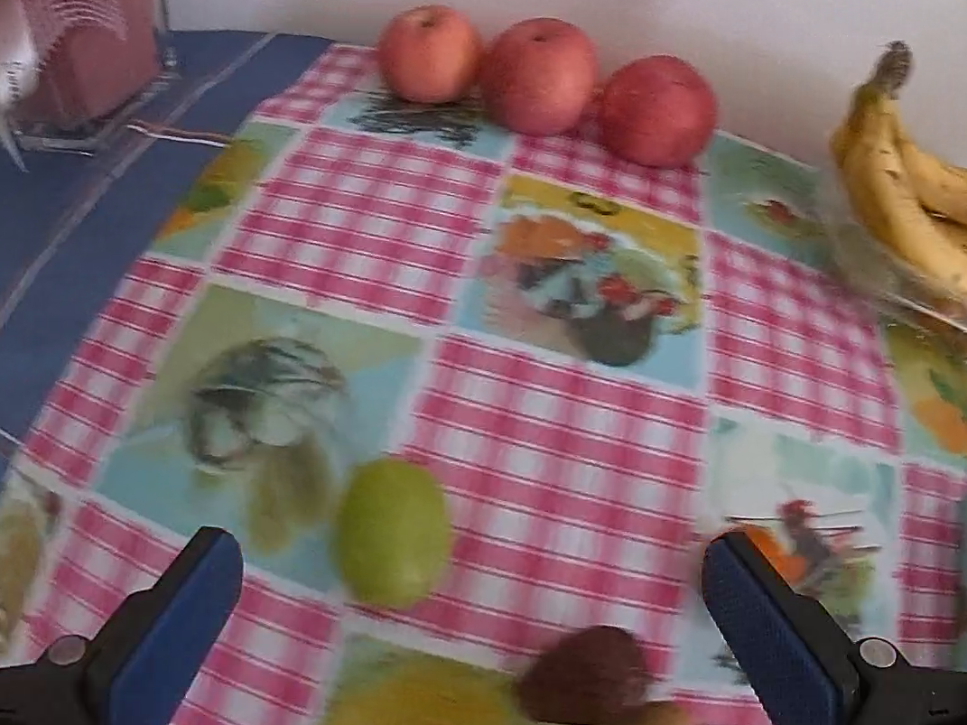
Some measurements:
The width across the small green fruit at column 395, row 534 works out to 3.7cm.
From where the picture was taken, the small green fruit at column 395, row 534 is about 16.2cm away.
